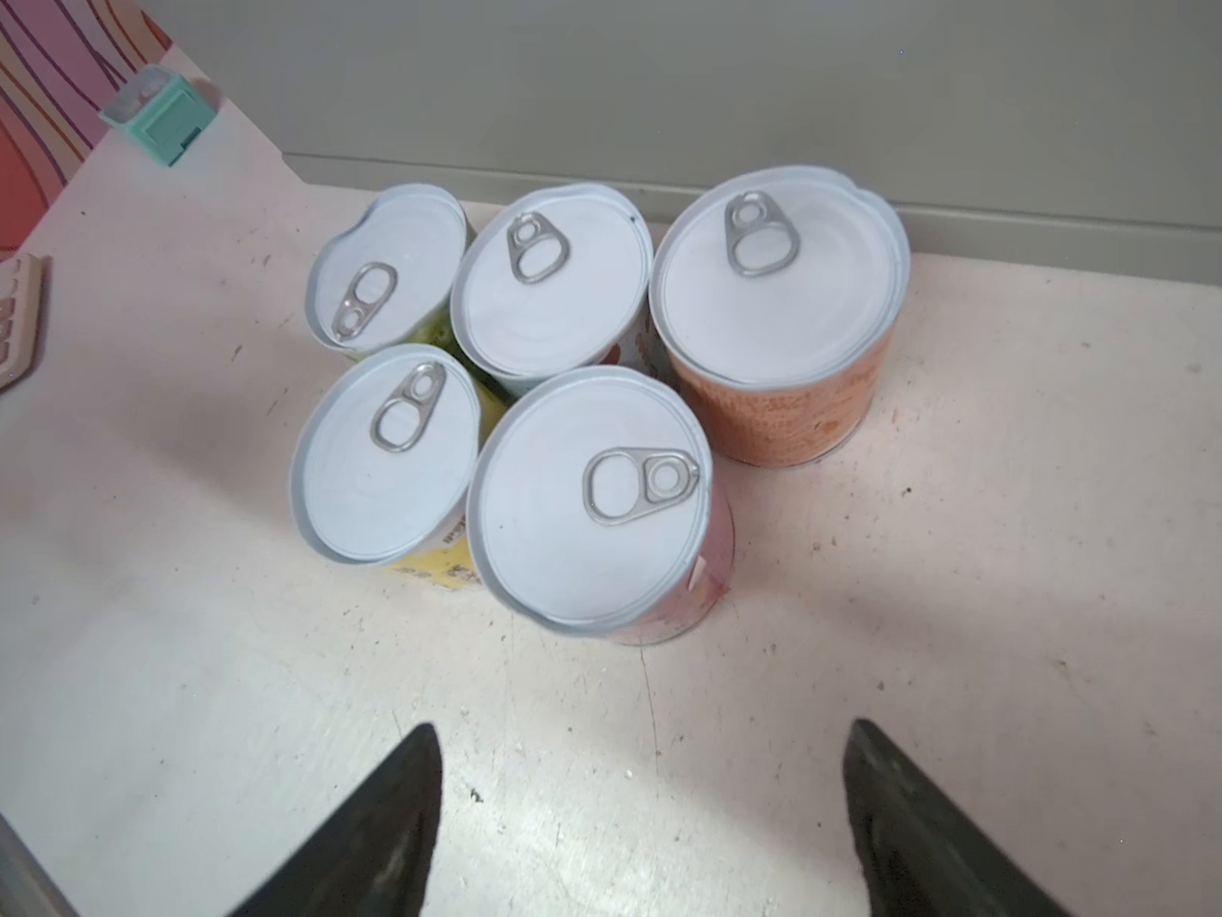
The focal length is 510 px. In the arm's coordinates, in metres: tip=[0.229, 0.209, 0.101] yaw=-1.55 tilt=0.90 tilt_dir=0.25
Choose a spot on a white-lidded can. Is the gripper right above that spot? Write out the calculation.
White-lidded can: pixel (599, 507)
Spot straight below the gripper: (703, 721)
Error right in the image ≈ -0.017 m
Error up in the image ≈ 0.054 m
Image right, in the arm's axes = (cos(yaw), sin(yaw)) = (cos(-1.55), sin(-1.55)) = (0.021, -1.000)
Image up, in the arm's axes = (-sin(yaw), cos(yaw)) = (1.000, 0.021)
Move = error right × image right + error up × image up = -0.017 × (0.021, -1.000) + 0.054 × (1.000, 0.021) = (0.054, 0.018) m
New position = tip + move = (0.229, 0.209) + (0.054, 0.018) = (0.283, 0.227) m
Length of the move = √(0.054² + 0.018²) = 0.057 m
Lined up (within 0.02 m)? 0.057 ≥ 0.02, so no
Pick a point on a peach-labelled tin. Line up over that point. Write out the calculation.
Peach-labelled tin: pixel (778, 288)
Spot straight below the gripper: (703, 721)
Error right in the image ≈ 0.038 m
Error up in the image ≈ 0.112 m
Image right, in the arm's axes = (cos(yaw), sin(yaw)) = (cos(-1.55), sin(-1.55)) = (0.021, -1.000)
Image up, in the arm's axes = (-sin(yaw), cos(yaw)) = (1.000, 0.021)
Move = error right × image right + error up × image up = 0.038 × (0.021, -1.000) + 0.112 × (1.000, 0.021) = (0.113, -0.036) m
New position = tip + move = (0.229, 0.209) + (0.113, -0.036) = (0.342, 0.173) m
Length of the move = √(0.113² + (-0.036)²) = 0.119 m
Lined up to begin with (within 0.02 m)? 0.119 ≥ 0.02, so no
